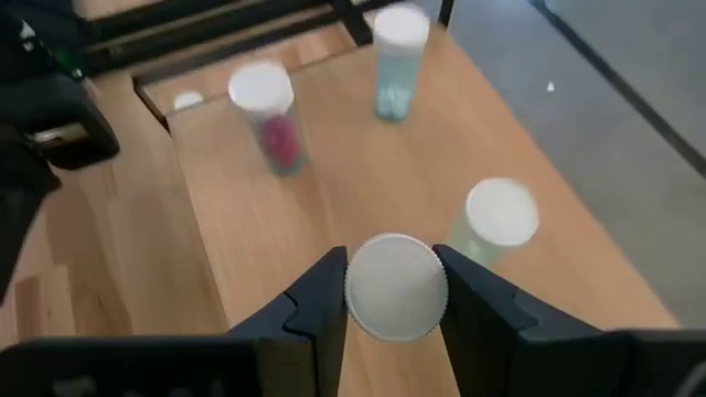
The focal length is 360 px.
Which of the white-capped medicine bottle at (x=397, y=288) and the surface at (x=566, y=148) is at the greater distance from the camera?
The surface at (x=566, y=148)

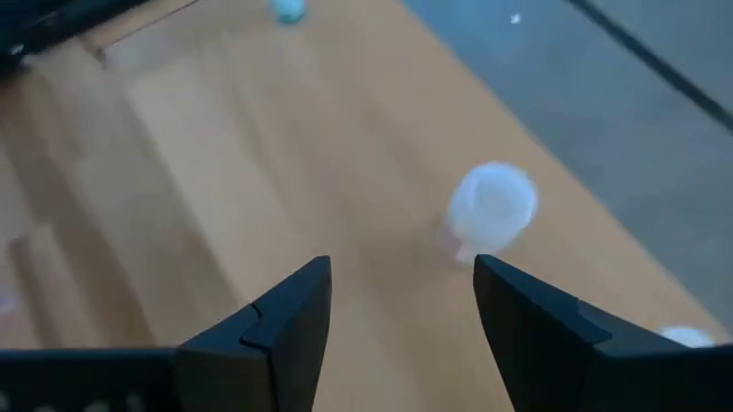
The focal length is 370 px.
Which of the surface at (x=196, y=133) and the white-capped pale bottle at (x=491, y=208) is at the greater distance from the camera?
The surface at (x=196, y=133)

